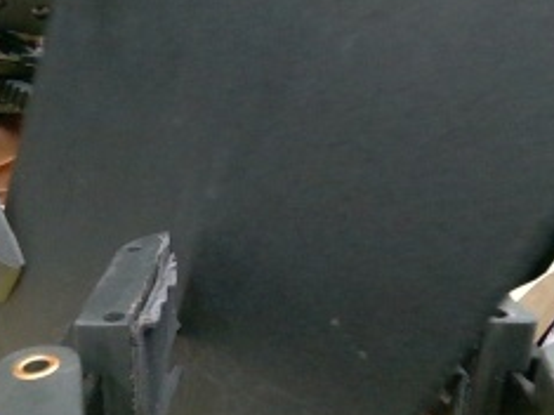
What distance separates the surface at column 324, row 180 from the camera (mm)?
95 millimetres.
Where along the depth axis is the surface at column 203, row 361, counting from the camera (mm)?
Close to 112 millimetres.
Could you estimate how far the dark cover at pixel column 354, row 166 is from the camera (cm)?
The depth is 9.2 centimetres.
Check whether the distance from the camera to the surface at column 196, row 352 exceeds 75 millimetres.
yep
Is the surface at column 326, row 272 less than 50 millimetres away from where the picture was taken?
nope
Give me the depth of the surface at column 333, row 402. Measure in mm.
93 millimetres, roughly.
